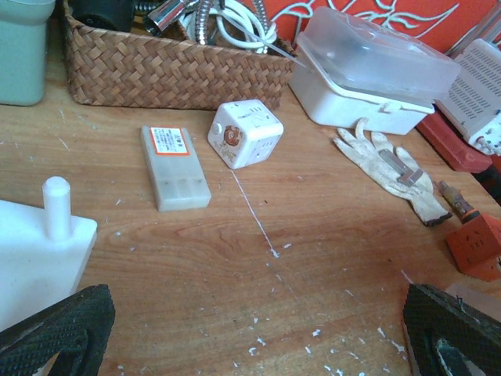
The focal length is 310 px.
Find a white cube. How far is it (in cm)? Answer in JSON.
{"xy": [244, 135], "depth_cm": 31.2}
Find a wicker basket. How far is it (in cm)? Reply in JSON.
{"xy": [117, 68], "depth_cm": 29.7}
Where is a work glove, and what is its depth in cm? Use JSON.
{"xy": [362, 152], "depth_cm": 48.5}
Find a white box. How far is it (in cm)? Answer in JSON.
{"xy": [331, 105], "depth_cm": 46.5}
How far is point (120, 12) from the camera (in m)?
0.275
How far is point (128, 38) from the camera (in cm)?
28.1
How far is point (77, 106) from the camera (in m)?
0.314
